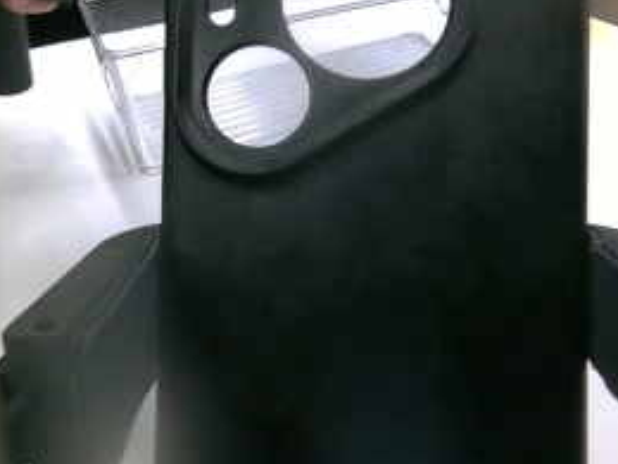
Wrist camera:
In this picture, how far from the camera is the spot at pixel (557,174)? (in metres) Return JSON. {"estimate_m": 0.080}
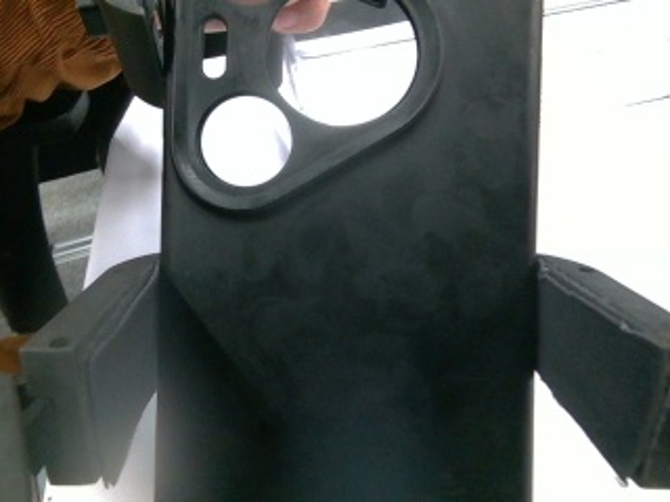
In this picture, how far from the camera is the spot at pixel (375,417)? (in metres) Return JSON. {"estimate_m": 0.082}
